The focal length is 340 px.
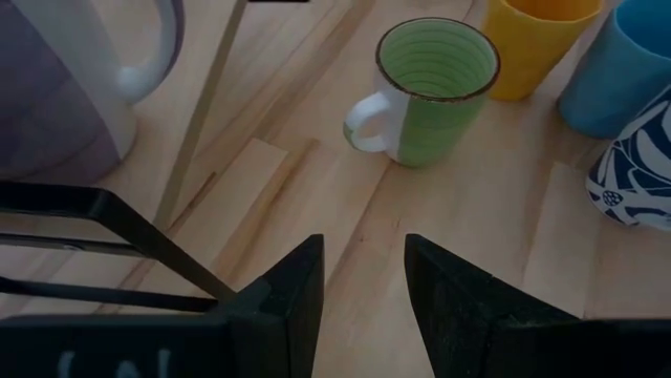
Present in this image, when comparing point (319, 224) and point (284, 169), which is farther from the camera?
point (284, 169)

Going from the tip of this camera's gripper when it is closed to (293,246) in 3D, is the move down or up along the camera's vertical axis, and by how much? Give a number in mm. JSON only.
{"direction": "down", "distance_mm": 25}

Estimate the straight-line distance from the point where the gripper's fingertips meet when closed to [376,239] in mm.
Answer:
177

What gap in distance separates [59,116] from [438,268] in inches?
4.90

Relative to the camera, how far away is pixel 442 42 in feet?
0.871

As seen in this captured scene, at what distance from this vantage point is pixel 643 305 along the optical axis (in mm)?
256

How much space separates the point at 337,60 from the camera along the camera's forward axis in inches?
15.24

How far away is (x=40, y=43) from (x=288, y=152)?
0.776ft

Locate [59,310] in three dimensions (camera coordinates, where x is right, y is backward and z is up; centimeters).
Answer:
(-21.5, -25.9, -9.1)

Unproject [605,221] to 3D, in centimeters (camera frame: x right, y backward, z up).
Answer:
(23.0, -28.9, -2.4)

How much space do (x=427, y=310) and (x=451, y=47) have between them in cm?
23.9

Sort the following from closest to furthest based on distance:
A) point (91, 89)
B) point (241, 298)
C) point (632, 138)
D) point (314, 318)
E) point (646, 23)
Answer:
point (241, 298), point (314, 318), point (91, 89), point (632, 138), point (646, 23)

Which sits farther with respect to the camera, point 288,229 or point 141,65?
point 288,229

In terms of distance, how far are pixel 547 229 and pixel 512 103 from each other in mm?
141

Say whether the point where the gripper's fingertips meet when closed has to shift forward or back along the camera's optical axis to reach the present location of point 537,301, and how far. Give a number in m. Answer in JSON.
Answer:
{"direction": "back", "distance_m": 0.046}

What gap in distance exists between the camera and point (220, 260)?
0.909 feet

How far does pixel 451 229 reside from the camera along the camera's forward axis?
0.287 metres

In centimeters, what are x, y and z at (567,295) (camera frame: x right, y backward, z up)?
(17.8, -26.0, -7.9)

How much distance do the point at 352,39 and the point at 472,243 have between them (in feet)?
0.895

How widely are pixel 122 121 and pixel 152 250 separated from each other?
0.054m

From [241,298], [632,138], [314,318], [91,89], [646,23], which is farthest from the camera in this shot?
[646,23]

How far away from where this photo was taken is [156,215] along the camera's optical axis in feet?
0.461

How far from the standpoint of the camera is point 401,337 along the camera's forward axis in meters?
0.248

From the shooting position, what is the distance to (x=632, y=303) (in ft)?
0.840

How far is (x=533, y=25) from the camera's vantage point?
27.2cm

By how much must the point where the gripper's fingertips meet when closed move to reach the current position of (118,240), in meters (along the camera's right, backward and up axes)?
(-0.090, -0.013, 0.001)

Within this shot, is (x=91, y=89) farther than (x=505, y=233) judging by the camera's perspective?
No
